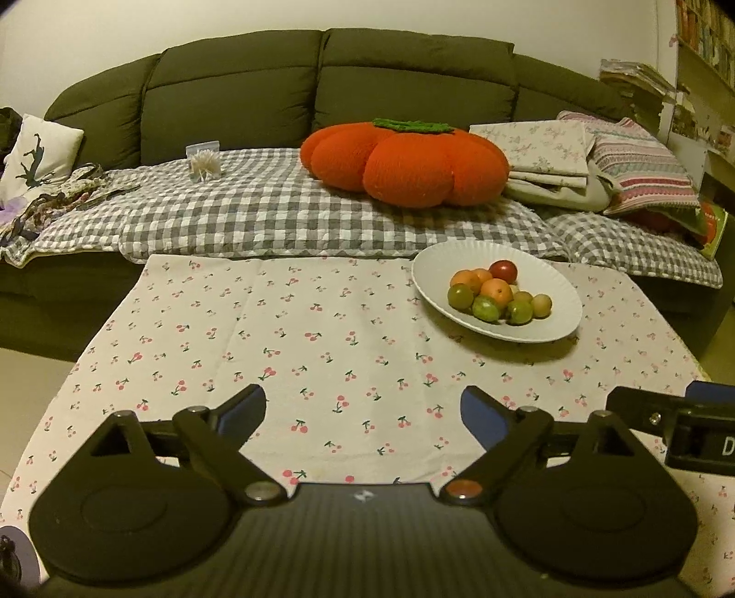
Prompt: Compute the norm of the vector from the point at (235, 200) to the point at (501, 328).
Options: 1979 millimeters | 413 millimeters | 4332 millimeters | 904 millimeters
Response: 413 millimeters

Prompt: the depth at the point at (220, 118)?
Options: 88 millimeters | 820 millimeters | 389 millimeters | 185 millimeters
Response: 820 millimeters

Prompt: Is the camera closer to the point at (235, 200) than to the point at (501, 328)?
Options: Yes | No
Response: No

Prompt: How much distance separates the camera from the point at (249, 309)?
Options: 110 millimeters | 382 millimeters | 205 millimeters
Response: 382 millimeters

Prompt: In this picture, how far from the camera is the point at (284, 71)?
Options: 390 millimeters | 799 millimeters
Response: 799 millimeters

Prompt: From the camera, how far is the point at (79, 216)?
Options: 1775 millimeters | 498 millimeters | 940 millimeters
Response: 498 millimeters

